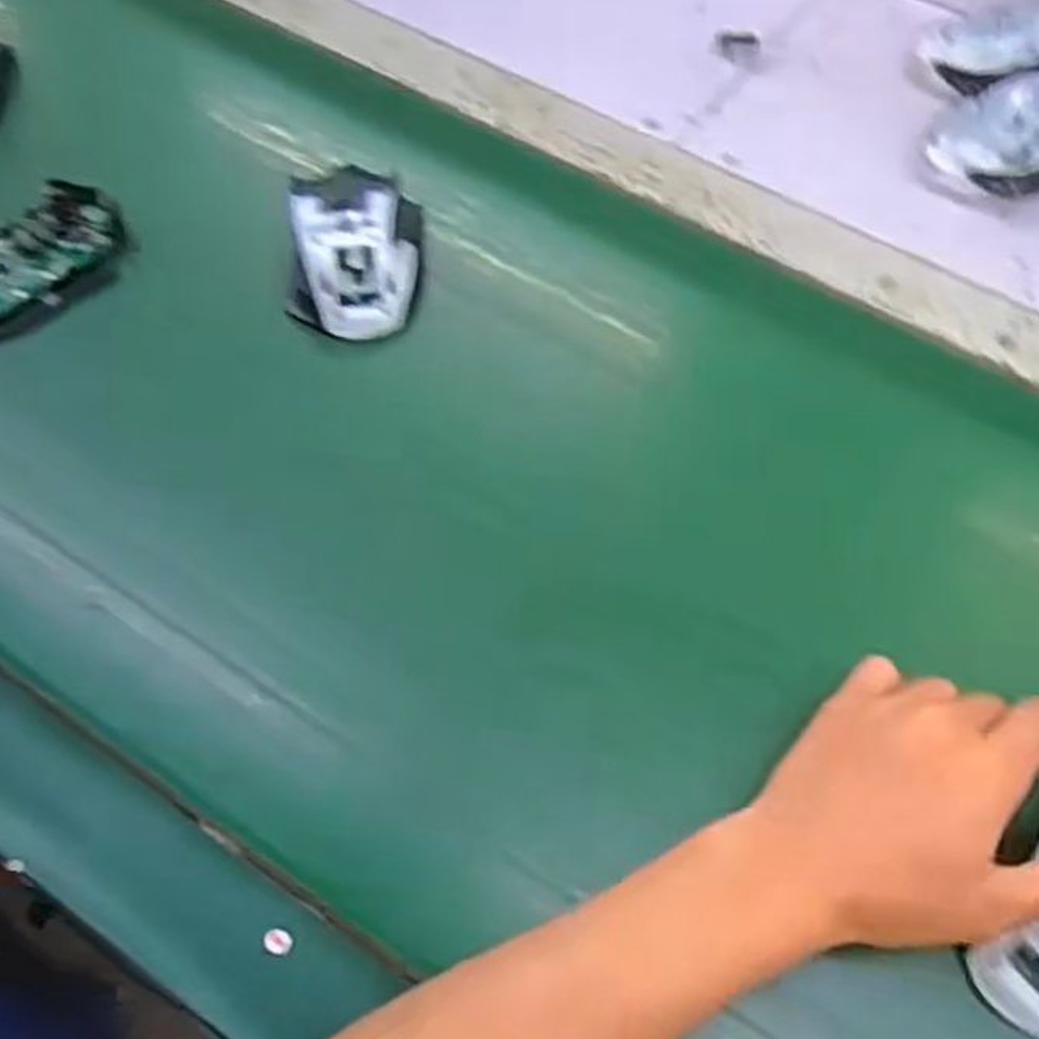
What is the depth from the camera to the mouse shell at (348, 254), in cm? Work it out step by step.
Edge pixels: (356, 166), (356, 345)
True size across the view ≈ 9.5 cm
Apparent size = 345 - 166 = 179 px
Focal length ≈ 1000 px
Depth = focal length × true size / apparent size = 1000 × 9.5 / 179 = 53.1 cm
